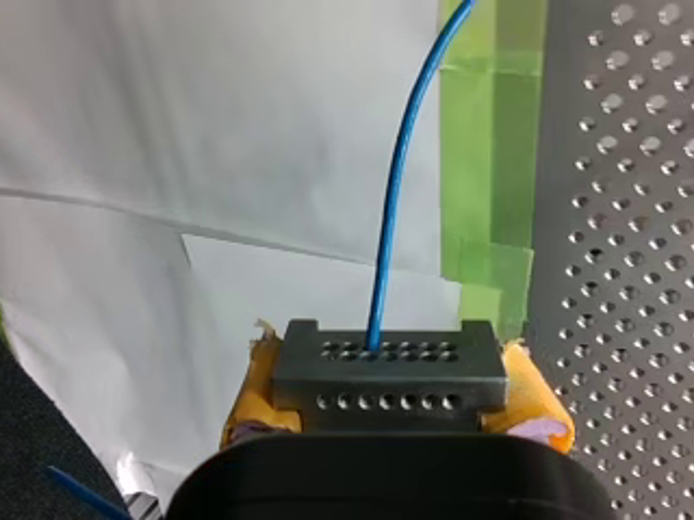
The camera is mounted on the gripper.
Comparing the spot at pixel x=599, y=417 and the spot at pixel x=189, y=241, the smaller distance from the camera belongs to the spot at pixel x=599, y=417.
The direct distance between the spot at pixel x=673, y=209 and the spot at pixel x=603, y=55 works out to 0.084 meters.
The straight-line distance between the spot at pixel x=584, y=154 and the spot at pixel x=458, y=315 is 0.120 meters.
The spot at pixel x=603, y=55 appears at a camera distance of 0.306 meters.
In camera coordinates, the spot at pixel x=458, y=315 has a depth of 0.392 meters.
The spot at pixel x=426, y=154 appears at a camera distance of 0.357 meters.
